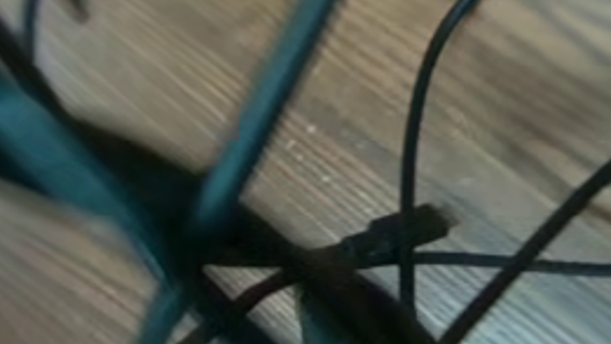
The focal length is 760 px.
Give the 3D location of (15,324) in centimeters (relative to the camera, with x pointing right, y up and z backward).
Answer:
(-14.4, -7.5, -40.3)

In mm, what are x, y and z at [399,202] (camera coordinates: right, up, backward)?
(35, -11, -277)

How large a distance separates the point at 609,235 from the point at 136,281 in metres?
0.210

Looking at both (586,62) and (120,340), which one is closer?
(586,62)

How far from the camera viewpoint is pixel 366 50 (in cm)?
27.9

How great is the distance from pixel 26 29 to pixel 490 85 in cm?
24.1

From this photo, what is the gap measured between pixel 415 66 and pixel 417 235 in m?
0.061

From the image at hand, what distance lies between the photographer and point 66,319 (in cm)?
38.2

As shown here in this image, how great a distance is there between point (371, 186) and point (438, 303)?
49mm

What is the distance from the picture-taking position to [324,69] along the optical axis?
290 millimetres

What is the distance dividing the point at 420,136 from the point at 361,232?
0.144ft

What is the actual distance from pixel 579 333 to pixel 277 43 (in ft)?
0.508

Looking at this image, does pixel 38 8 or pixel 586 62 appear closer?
pixel 586 62

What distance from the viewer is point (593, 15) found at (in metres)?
0.232

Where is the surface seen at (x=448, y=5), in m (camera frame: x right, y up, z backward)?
(0.050, 0.058, -0.259)

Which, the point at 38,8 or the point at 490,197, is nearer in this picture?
the point at 490,197

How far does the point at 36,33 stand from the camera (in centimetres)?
37.9

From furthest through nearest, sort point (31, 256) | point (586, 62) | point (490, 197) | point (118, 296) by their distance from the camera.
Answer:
point (31, 256) → point (118, 296) → point (490, 197) → point (586, 62)

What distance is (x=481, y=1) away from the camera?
0.252 metres

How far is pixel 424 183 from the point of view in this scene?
0.270 m

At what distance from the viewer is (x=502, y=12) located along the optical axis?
0.815 feet

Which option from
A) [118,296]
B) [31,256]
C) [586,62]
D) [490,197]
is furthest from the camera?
[31,256]

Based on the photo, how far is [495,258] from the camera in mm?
258
